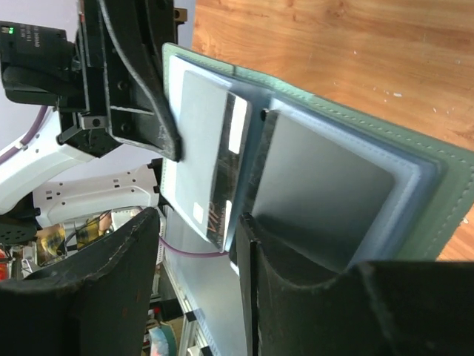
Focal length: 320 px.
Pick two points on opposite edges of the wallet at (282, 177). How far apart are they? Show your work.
Real size: about 12.6 cm
Edges: (181, 139), (448, 239)
Size in the image = sqrt((448 - 181)^2 + (239 - 139)^2) = 285 px
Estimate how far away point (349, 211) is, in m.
0.107
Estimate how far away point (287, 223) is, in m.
0.132
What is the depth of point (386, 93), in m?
0.313
